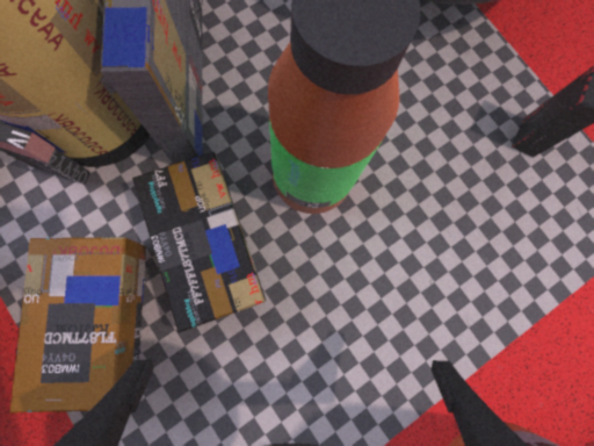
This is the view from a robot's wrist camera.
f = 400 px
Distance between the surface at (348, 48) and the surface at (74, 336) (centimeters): 16 cm
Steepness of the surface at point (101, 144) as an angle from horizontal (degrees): 90 degrees
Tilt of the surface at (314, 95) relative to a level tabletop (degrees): 71 degrees
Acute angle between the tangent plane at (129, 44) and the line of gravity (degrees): 90 degrees
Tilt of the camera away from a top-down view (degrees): 11 degrees
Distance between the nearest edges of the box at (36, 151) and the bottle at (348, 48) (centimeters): 10 cm
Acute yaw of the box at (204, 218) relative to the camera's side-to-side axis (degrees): 70 degrees
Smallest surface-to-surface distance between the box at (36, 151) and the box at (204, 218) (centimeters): 3 cm
